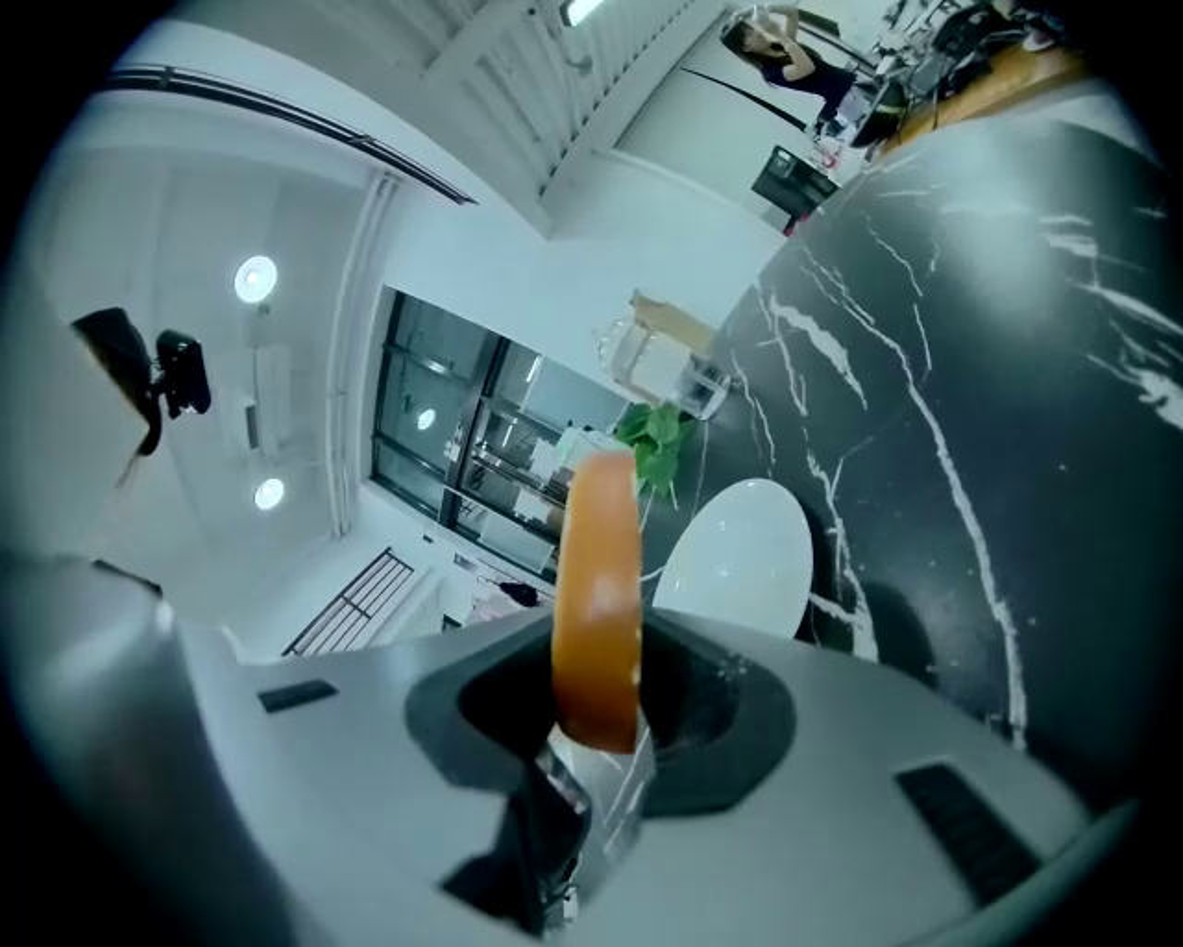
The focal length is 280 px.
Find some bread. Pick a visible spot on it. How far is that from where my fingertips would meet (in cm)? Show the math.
Where the fingertips would meet: at (583, 602), depth ≈ 10.7 cm
Bread: at (601, 583), depth ≈ 7.6 cm
Ahead = object depth - fingertip depth = 7.6 - 10.7 = -3.1 cm
Right of the fingertips ≈ 0.7 cm
Down from the fingertips ≈ -2.1 cm
Straight-line distance = sqrt(ahead^2 + right^2 + down^2) = sqrt((-3.1)^2 + 0.7^2 + (-2.1)^2) = 3.8 cm
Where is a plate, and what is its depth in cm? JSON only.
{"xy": [742, 557], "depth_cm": 16.3}
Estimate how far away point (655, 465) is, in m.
0.418
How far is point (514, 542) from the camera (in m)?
4.470
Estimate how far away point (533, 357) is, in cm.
333.8
